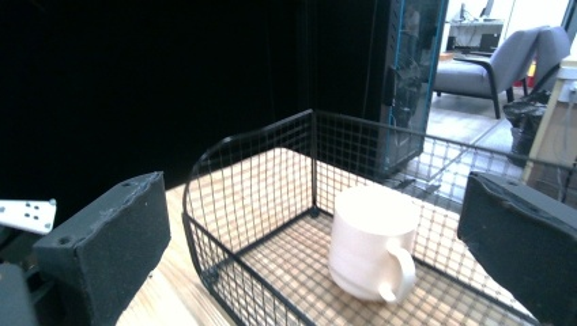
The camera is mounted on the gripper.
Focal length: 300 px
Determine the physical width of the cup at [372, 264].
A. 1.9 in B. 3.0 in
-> B. 3.0 in
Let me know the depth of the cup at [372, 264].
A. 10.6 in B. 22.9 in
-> A. 10.6 in
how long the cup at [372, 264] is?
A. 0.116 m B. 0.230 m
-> A. 0.116 m
